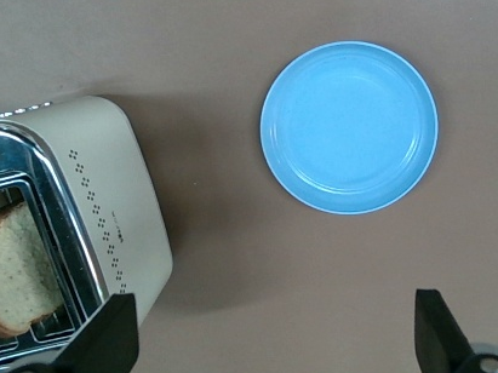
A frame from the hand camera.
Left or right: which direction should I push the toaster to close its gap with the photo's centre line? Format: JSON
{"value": "right"}
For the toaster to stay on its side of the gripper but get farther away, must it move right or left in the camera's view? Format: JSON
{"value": "left"}
